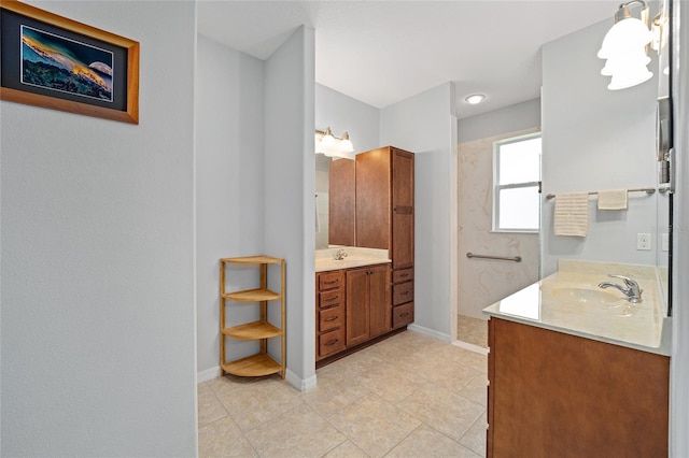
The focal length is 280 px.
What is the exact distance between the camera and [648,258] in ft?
6.19

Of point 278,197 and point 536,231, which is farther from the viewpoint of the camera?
point 536,231

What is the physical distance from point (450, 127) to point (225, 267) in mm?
2674

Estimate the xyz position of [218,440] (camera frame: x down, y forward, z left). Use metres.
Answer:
(1.23, 1.65, 0.73)

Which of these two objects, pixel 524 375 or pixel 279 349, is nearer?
pixel 524 375

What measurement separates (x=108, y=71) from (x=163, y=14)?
32 cm

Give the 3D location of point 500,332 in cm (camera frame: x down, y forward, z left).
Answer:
(44, 122, -67)

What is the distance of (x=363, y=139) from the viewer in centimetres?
360

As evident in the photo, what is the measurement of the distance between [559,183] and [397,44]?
1767 millimetres

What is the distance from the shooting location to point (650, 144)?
1.90m

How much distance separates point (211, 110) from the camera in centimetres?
238

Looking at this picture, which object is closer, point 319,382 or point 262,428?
point 262,428

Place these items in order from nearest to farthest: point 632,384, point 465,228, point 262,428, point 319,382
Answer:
point 632,384, point 262,428, point 319,382, point 465,228

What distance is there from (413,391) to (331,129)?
2.67 metres

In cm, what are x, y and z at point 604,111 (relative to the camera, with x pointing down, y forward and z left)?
(-86, 208, -190)

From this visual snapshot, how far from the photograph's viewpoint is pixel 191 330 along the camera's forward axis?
1.18 meters

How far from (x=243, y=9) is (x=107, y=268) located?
1981 millimetres

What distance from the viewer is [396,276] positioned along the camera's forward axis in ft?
10.5

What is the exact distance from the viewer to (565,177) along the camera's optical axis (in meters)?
2.25

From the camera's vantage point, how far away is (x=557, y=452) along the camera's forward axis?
108 centimetres

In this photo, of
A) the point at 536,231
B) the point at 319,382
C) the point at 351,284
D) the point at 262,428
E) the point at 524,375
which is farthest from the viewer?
the point at 536,231

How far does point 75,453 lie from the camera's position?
3.12 feet

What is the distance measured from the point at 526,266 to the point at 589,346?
2.83m
